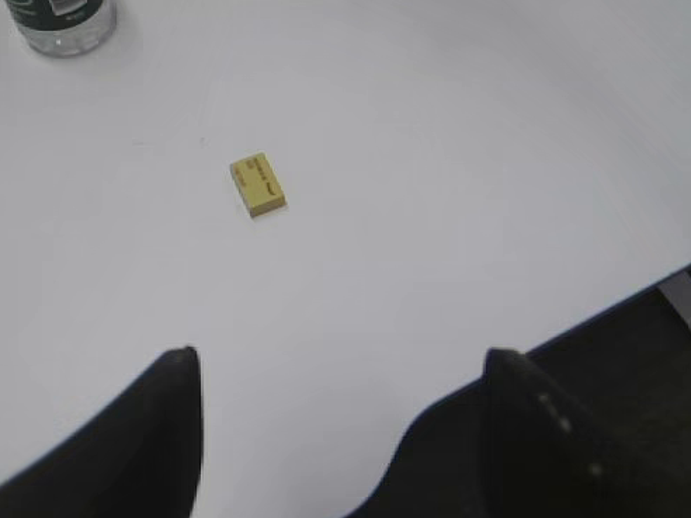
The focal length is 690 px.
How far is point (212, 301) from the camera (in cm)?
36.0
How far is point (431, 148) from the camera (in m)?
0.411
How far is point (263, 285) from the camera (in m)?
0.365
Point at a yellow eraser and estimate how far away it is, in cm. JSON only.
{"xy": [253, 174], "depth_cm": 38.5}
